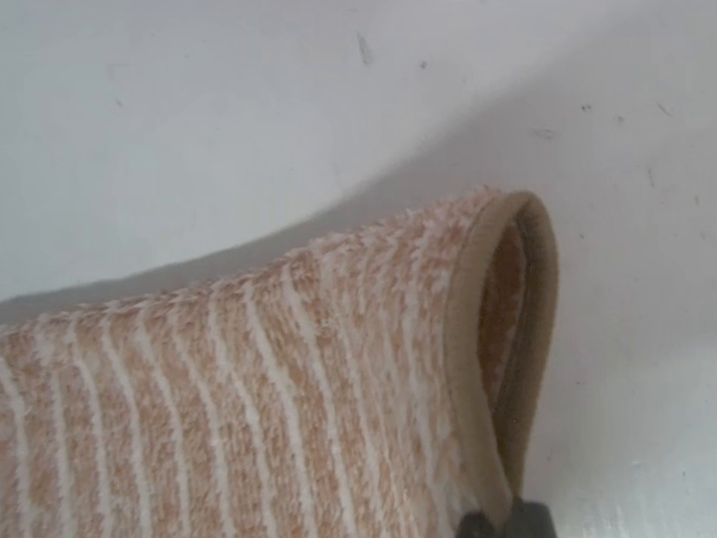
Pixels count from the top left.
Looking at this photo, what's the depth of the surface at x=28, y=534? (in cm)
20.0 centimetres.

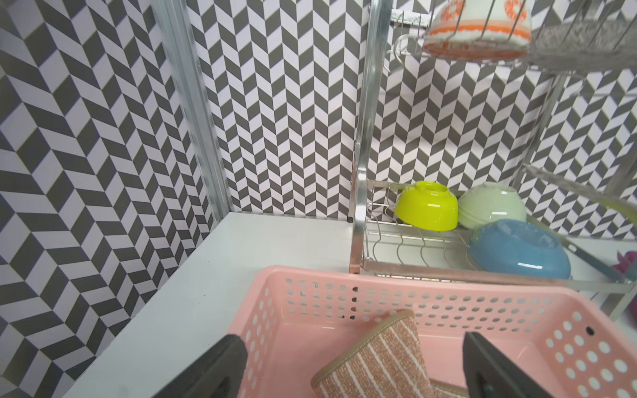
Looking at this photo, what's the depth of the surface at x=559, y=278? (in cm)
25.6 centimetres.

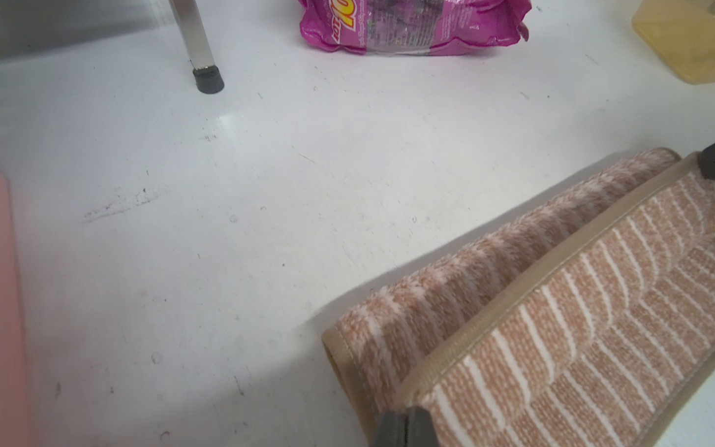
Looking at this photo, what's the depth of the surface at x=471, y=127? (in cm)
23.0 centimetres.

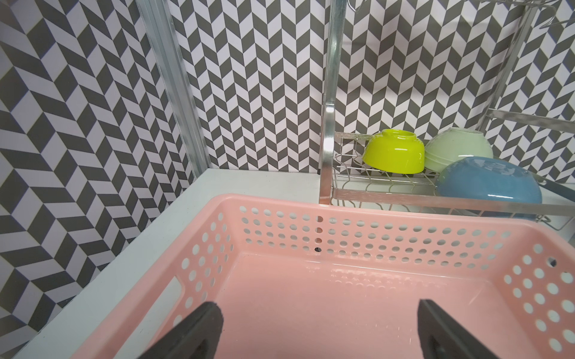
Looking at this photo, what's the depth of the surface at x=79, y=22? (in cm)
25.8 centimetres.

